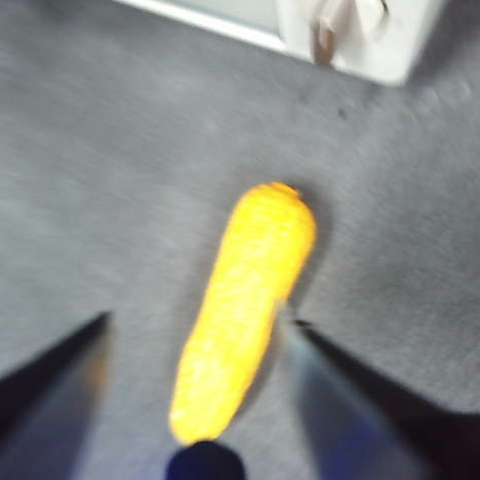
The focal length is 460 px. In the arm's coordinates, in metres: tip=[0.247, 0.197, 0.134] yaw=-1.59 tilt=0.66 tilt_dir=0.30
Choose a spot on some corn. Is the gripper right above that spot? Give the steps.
Corn: pixel (244, 309)
Spot straight below the gripper: (241, 334)
Error right in the picture ≈ 0.002 m
Error up in the picture ≈ 0.012 m
Picture right, in the arm's axes = (cos(yaw), sin(yaw)) = (cos(-1.59), sin(-1.59)) = (-0.019, -1.000)
Picture up, in the arm's axes = (-sin(yaw), cos(yaw)) = (1.000, -0.019)
Move = error right × picture right + error up × picture up = 0.002 × (-0.019, -1.000) + 0.012 × (1.000, -0.019) = (0.012, -0.002) m
New position = tip + move = (0.247, 0.197) + (0.012, -0.002) = (0.259, 0.195) m
Distance to move = √(0.012² + (-0.002)²) = 0.012 m
Lined up (within 0.02 m)? 0.012 < 0.02, so yes
